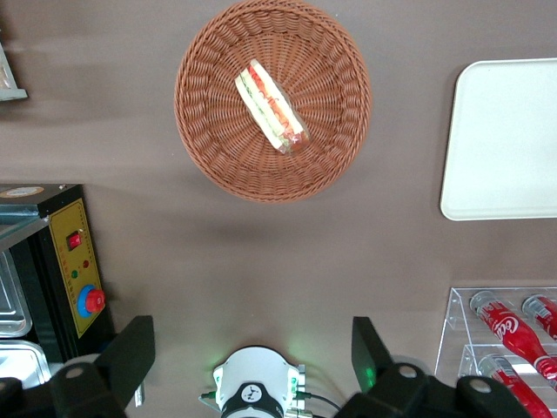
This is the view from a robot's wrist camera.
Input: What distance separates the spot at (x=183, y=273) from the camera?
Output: 66.3 cm
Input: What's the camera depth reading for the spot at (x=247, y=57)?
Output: 51.5 cm
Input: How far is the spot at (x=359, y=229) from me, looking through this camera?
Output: 62.7 cm
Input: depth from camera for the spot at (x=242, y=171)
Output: 56.9 cm
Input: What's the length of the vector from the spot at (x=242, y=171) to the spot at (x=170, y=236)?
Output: 19.4 cm
